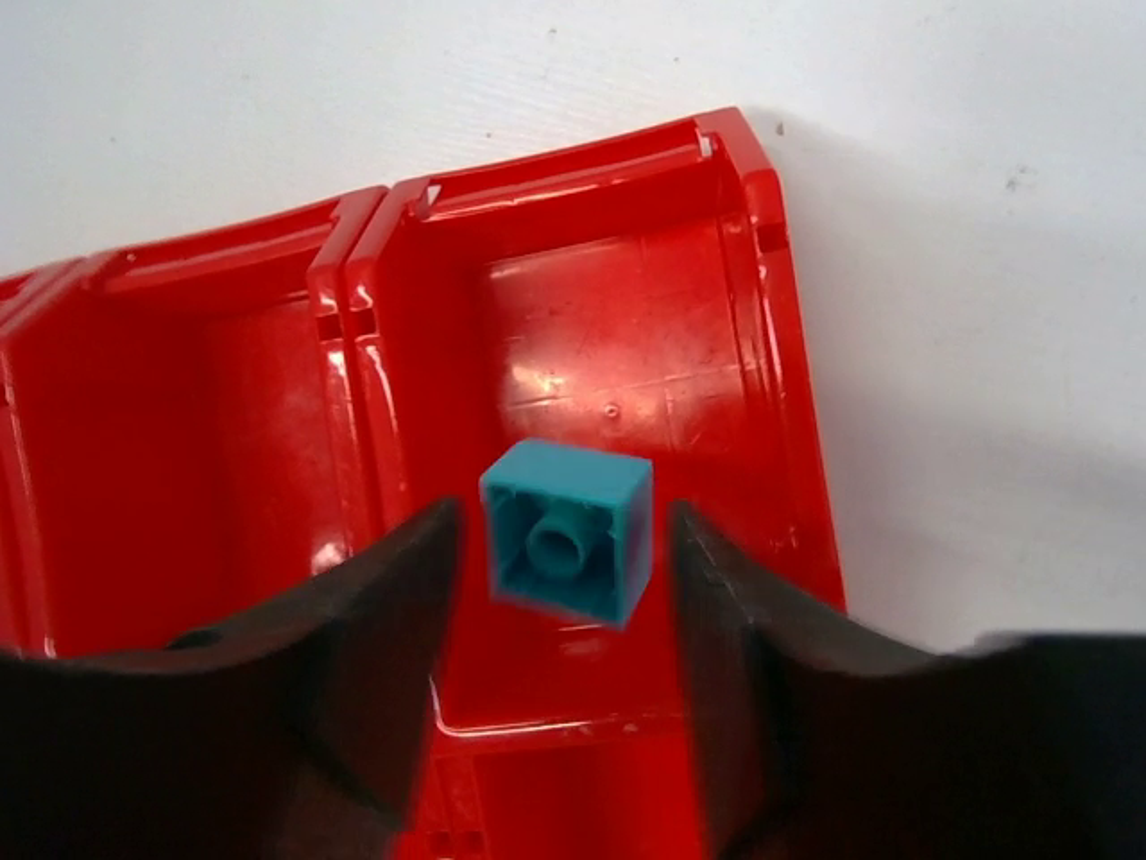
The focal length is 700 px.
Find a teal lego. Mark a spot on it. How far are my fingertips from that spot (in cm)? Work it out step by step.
Where the fingertips would meet: at (561, 513), depth ≈ 14.9 cm
Teal lego: at (568, 531), depth ≈ 14.9 cm
Forward = object depth - fingertip depth = 14.9 - 14.9 = 0.0 cm
Right of the fingertips ≈ 0.1 cm
Down from the fingertips ≈ 0.4 cm
Straight-line distance = sqrt(forward^2 + right^2 + down^2) = sqrt(0.0^2 + 0.1^2 + 0.4^2) = 0.4 cm
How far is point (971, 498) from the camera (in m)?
0.246
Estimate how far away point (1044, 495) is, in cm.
24.2
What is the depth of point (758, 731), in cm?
6.2
